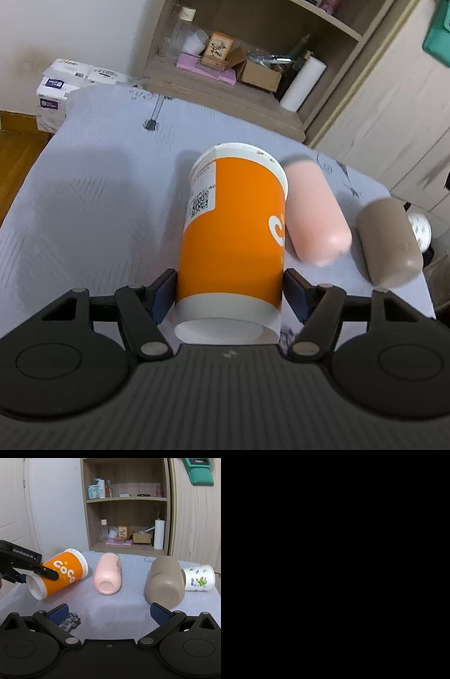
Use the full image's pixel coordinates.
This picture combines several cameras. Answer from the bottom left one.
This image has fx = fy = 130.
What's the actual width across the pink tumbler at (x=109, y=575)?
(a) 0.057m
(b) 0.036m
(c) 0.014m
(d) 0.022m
(a) 0.057m

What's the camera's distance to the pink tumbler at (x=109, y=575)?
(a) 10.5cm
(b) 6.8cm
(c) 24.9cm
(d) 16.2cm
(c) 24.9cm

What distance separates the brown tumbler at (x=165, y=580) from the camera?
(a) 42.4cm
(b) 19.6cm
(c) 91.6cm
(b) 19.6cm

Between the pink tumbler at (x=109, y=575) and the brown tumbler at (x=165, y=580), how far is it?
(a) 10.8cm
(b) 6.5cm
(a) 10.8cm

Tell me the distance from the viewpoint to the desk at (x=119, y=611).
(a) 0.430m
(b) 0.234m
(b) 0.234m

